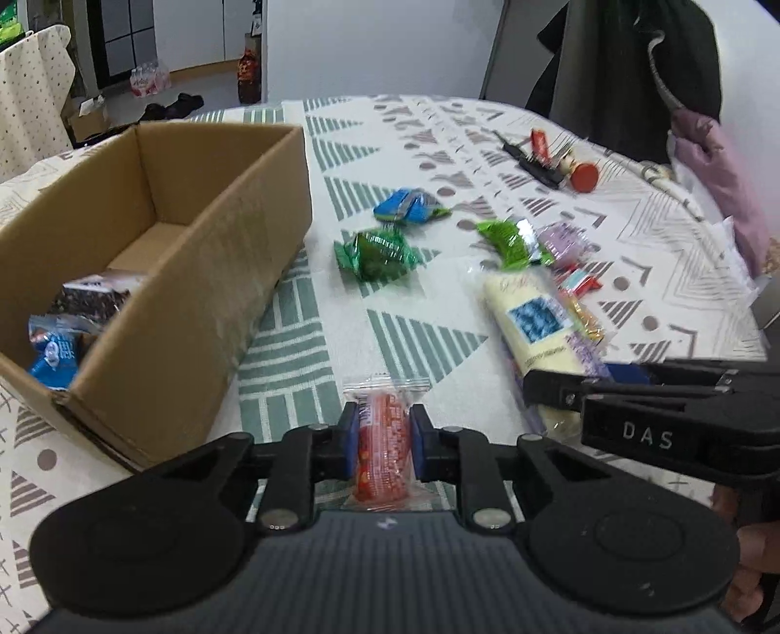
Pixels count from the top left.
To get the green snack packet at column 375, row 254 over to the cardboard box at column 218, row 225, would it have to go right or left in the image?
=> left
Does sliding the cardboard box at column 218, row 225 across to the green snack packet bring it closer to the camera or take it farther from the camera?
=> farther
